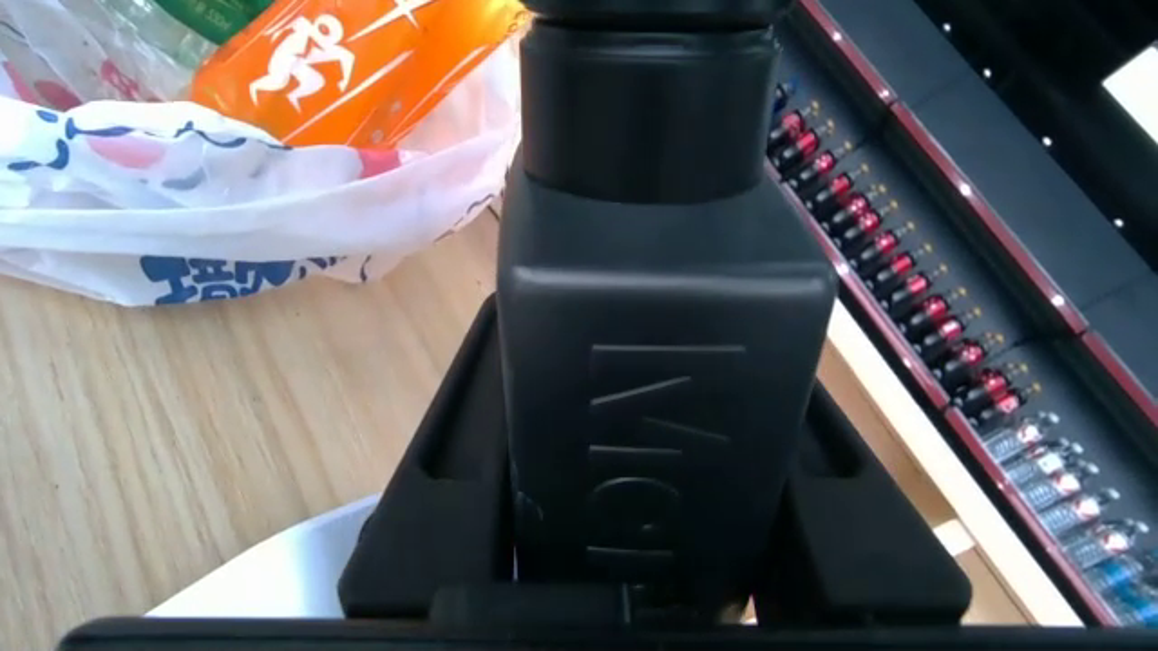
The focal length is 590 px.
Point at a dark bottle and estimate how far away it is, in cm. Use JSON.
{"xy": [1059, 487], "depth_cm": 167.3}
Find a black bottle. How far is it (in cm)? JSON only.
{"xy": [645, 409], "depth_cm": 6.3}
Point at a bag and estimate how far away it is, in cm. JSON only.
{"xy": [167, 208], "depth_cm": 14.4}
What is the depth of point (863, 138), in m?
1.967
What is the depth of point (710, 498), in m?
0.071
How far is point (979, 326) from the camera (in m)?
1.795
